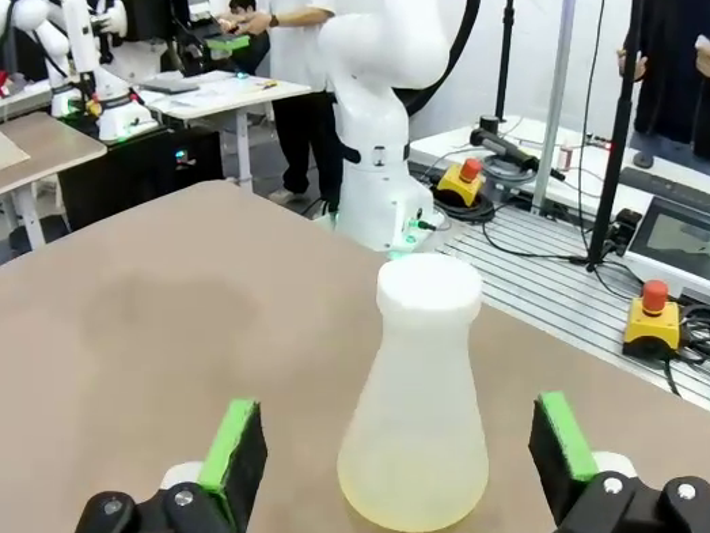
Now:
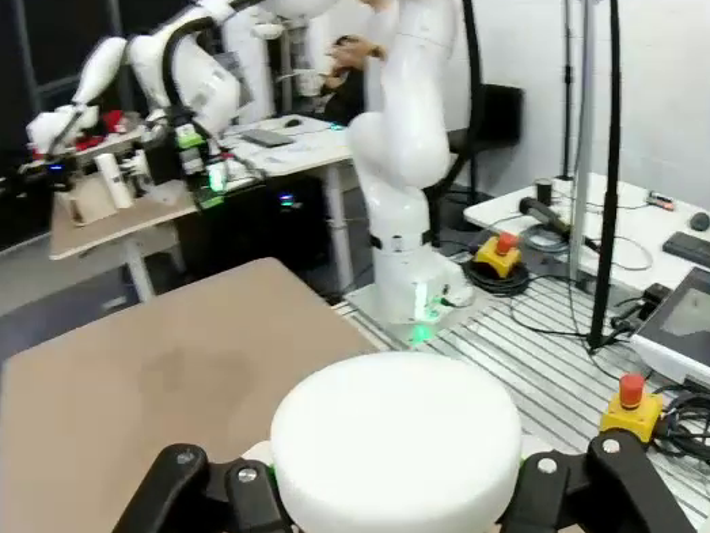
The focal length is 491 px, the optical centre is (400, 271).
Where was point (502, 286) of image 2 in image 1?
[470, 214]
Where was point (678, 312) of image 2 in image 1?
[656, 233]
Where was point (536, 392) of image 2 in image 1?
[538, 309]
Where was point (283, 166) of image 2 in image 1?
[191, 109]
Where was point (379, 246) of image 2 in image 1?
[356, 160]
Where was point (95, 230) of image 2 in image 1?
out of view
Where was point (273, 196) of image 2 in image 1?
[168, 153]
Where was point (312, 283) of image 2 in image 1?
hidden
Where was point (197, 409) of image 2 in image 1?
[180, 345]
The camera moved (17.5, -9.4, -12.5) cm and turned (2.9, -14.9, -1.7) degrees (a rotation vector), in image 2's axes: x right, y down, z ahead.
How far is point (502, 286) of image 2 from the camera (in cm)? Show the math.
In image 1: (470, 214)
Lens distortion: small
Without the rotation = (470, 214) rotated by (-2.9, 14.9, 1.7) degrees = (609, 240)
Parallax in x = 609 - 502 = 107 px
Pixels from centre = 609 - 400 = 209 px
Depth = (focal length · move right - pixels from centre · move ahead) / parallax = (491 · 17.5 - 209 · (-12.5)) / 107 = (8592.5 - (-2612.5)) / 107 = 11205 / 107 = 104.7 cm
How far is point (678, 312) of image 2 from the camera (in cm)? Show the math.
In image 1: (656, 233)
Lens distortion: too large to triangulate
Depth ≈ 83.6 cm
